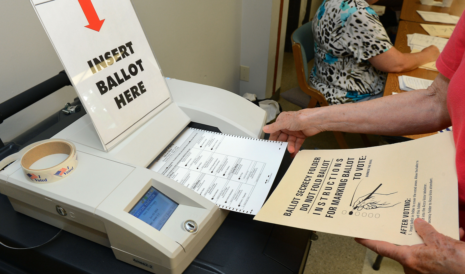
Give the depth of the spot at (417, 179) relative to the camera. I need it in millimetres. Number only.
491

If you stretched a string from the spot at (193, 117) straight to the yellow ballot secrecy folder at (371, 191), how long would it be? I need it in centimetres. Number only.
33.5

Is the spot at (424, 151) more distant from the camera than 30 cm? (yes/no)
Yes.

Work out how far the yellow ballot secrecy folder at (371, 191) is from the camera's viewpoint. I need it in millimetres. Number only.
492

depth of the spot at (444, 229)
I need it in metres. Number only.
0.433

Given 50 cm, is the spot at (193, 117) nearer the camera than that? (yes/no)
No.

